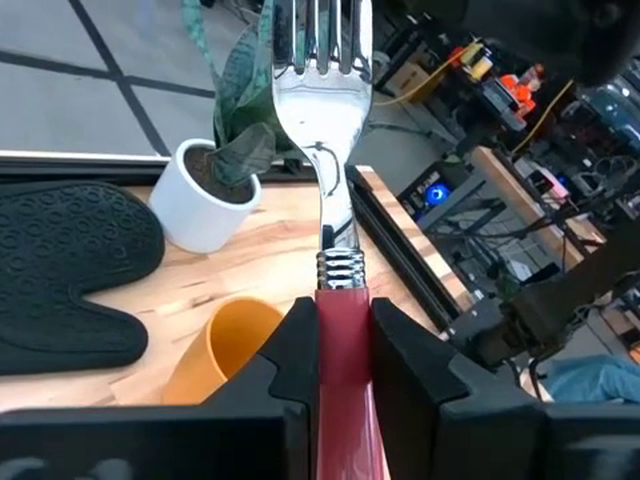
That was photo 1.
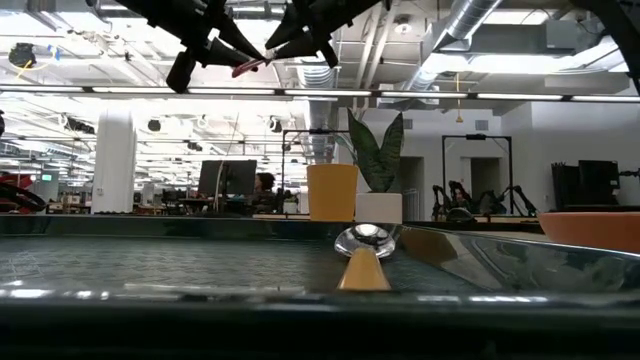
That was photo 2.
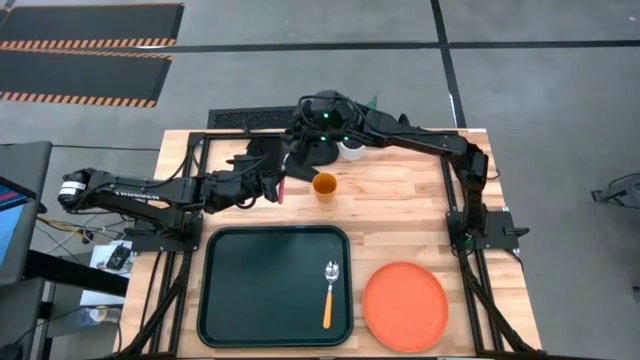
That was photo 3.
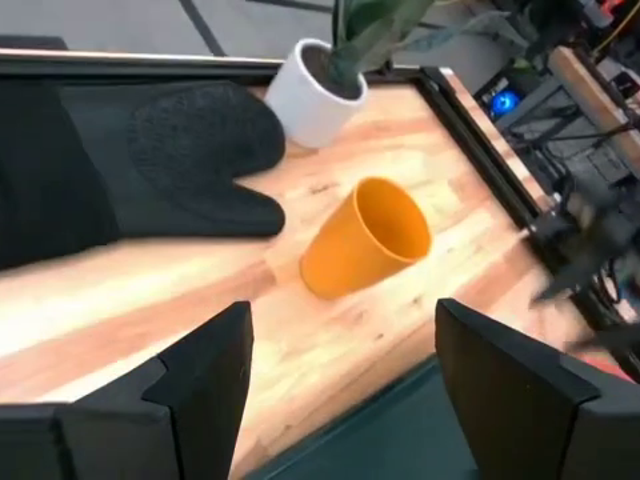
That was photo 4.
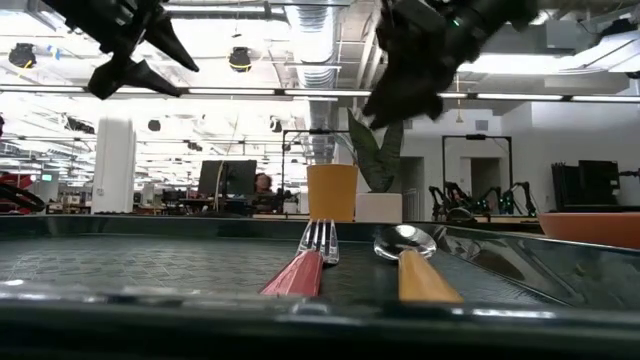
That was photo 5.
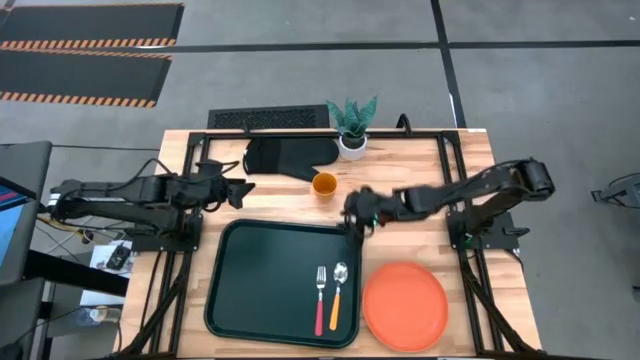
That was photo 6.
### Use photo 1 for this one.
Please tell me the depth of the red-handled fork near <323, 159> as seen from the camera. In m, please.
0.11

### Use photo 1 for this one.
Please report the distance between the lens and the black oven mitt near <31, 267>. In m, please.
0.31

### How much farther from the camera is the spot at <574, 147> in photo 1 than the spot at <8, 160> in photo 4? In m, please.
3.70

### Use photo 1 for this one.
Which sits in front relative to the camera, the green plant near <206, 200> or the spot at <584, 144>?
green plant near <206, 200>

